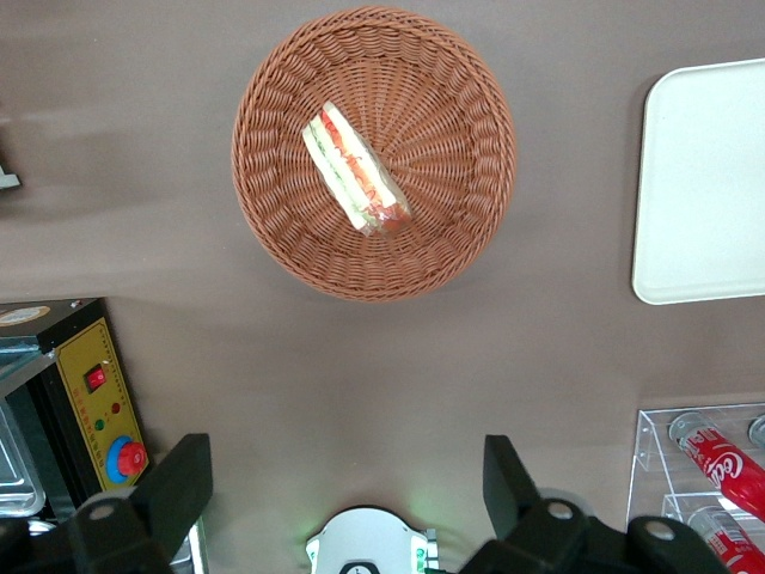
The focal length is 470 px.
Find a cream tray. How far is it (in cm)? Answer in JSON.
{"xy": [705, 179], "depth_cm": 52.2}
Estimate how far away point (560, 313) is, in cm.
58.5
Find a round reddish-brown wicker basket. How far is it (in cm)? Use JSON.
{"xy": [442, 133], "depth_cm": 50.1}
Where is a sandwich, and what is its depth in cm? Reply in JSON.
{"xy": [355, 171], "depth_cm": 43.5}
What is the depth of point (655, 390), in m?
0.620
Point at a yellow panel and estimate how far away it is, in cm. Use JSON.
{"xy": [102, 401], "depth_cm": 57.1}
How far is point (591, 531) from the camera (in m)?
0.101
